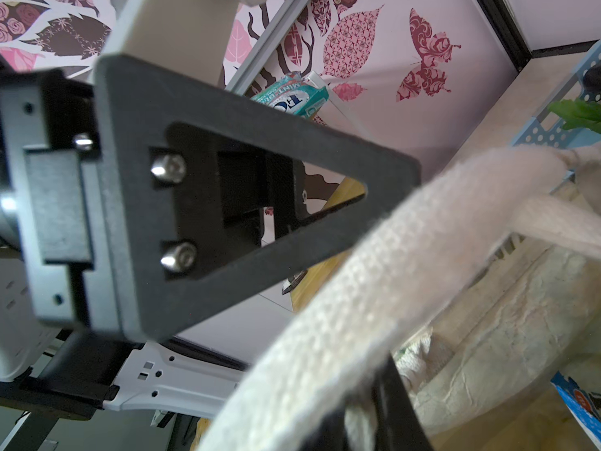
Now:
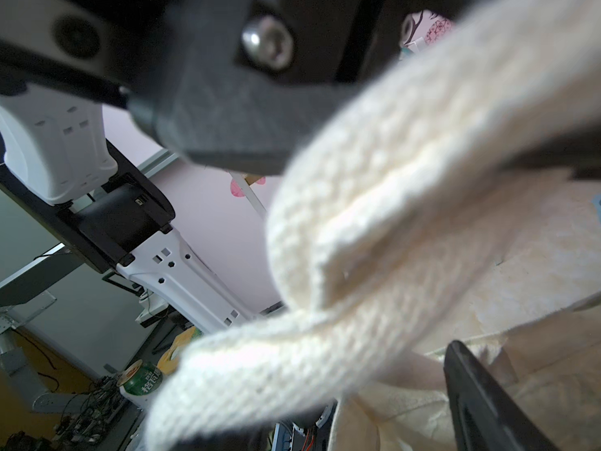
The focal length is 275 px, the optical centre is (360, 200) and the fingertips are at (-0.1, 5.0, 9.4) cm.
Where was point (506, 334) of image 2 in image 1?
[430, 325]
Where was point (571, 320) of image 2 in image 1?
[471, 294]
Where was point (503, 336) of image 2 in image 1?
[429, 327]
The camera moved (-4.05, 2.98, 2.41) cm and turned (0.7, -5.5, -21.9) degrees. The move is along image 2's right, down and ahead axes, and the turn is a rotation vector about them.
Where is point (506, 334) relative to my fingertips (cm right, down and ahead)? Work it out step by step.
Same point in image 1: (430, 325)
Lens distortion: small
Corrected for the turn = (430, 325) rotated by (-0.7, 5.5, 21.9) degrees = (404, 354)
Disparity in x = 404 - 506 = -102 px
Pixels from centre = 404 - 360 = 44 px
Depth = (focal length · move right - pixels from centre · move ahead) / disparity = (275 · (-4.05) - 44 · 2.41) / (-102) = (-1113.75 - 106.04) / (-102) = -1219.79 / (-102) = 12.0 cm
Right of the camera ≈ 6.4 cm
Down from the camera ≈ 5.5 cm
Offset = (right, down, depth) - fingertips = (6.4, 5.5, 12.0) - (-0.1, 5.0, 9.4) = (6.5, 0.5, 2.6) cm
Is that point where the fingertips would close? no
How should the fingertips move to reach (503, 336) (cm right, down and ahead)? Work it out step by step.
Same point in image 1: (429, 327)
Lens distortion: small
Corrected for the turn = (429, 327) rotated by (-0.7, 5.5, 21.9) degrees = (403, 356)
Disparity in x = 403 - 503 = -100 px
Pixels from centre = 403 - 360 = 43 px
Depth = (focal length · move right - pixels from centre · move ahead) / disparity = (275 · (-4.05) - 43 · 2.41) / (-100) = (-1113.75 - 103.63) / (-100) = -1217.38 / (-100) = 12.2 cm
Right of the camera ≈ 6.4 cm
Down from the camera ≈ 5.6 cm
Offset = (right, down, depth) - fingertips = (6.4, 5.6, 12.2) - (-0.1, 5.0, 9.4) = (6.5, 0.6, 2.8) cm
Is that point where the fingertips would close? no
